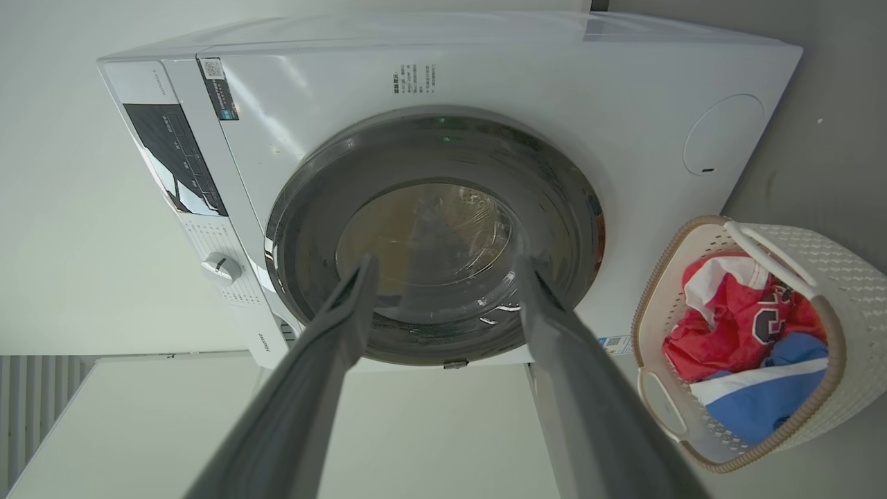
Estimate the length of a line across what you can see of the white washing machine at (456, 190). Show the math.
True span ~ 82.2 cm
Edge pixels: (164, 193), (731, 188)
Span in pixels = sqrt((731 - 164)**2 + (193 - 188)**2) = 567 px
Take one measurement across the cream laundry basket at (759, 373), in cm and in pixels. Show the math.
True span ~ 25.1 cm
Edge pixels: (759, 224), (759, 457)
Span in pixels = 457 - 224 = 233 px
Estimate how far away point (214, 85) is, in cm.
36.7
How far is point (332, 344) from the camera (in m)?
0.080
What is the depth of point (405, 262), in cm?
58.6
